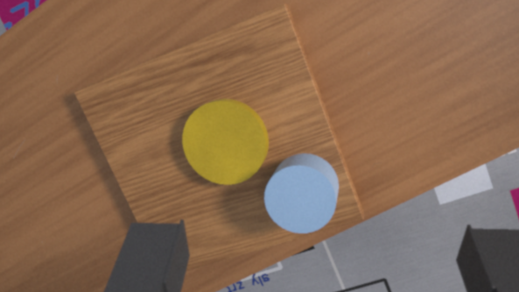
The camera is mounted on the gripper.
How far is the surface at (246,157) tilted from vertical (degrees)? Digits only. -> 90
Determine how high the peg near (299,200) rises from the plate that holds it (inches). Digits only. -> 0.9
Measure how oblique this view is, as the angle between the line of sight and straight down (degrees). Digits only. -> 19
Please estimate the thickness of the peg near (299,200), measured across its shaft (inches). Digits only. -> 1.5
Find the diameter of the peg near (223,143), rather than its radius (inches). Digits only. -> 1.9
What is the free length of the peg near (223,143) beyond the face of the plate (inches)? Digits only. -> 0.3
